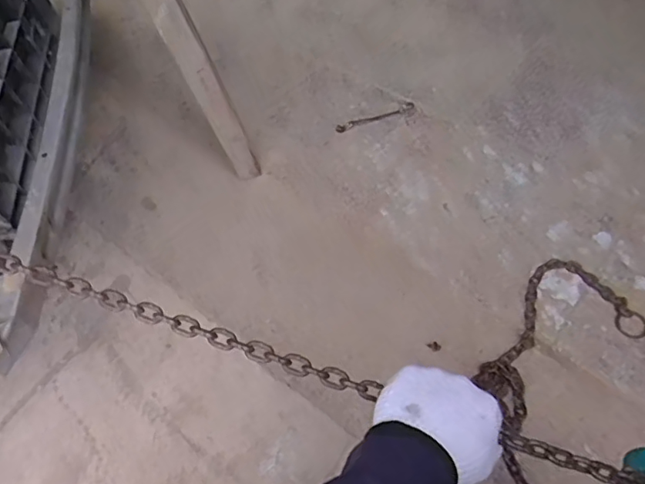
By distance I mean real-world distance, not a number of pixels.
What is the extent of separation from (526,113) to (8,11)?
1.091m

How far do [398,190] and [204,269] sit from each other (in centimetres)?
43.3

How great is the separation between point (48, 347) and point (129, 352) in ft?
0.558

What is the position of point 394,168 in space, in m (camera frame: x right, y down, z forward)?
(0.154, -0.159, 1.161)

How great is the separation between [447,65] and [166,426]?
110.0 centimetres

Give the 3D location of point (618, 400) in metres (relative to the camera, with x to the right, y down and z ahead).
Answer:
(0.457, 0.245, 0.846)

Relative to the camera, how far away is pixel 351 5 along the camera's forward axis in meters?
1.546

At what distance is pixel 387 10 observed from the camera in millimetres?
1507

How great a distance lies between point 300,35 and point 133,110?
51.0cm

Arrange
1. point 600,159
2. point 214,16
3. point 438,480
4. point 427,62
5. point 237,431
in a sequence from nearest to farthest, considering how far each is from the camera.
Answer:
point 438,480
point 237,431
point 600,159
point 427,62
point 214,16

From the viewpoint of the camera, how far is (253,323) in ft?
3.114

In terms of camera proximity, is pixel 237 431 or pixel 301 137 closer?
pixel 237 431

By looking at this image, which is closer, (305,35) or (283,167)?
(283,167)

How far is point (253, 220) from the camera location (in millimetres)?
1076

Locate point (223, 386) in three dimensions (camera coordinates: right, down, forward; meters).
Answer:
(-0.169, 0.244, 0.901)

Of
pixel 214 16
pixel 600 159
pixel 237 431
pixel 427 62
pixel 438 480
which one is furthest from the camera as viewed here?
pixel 214 16

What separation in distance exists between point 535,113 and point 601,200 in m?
0.283

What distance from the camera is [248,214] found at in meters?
1.084

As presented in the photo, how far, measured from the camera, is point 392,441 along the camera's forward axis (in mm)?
442

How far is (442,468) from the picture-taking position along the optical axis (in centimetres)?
43.1

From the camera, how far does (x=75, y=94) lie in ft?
2.823

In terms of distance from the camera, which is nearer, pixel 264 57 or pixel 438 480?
pixel 438 480

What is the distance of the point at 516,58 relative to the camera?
1459 mm
